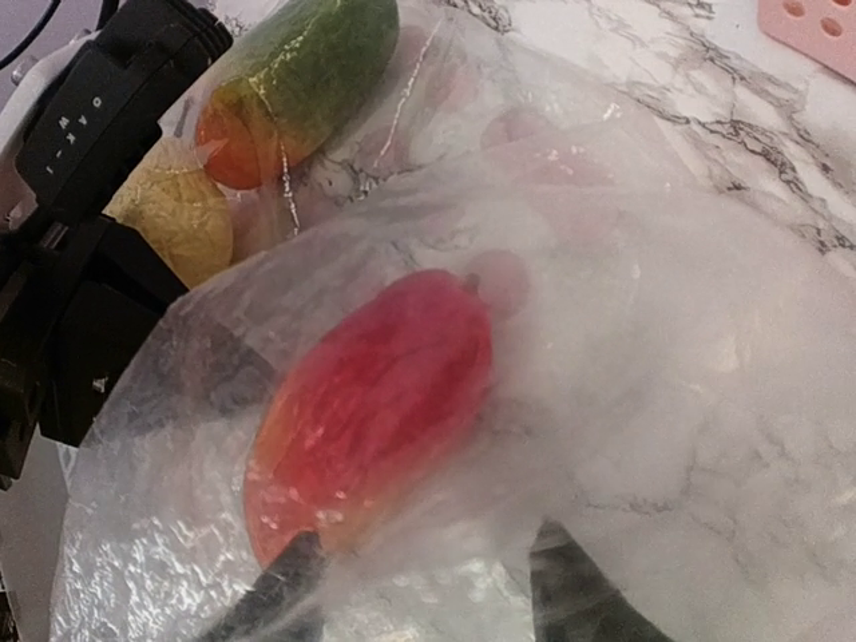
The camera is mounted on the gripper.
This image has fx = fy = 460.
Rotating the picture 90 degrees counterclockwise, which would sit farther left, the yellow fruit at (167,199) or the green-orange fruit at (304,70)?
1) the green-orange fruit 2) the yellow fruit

1

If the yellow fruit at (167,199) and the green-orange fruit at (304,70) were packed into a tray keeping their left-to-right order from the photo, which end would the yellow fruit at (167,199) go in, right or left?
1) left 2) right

1

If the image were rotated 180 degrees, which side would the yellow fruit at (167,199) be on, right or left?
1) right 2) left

1

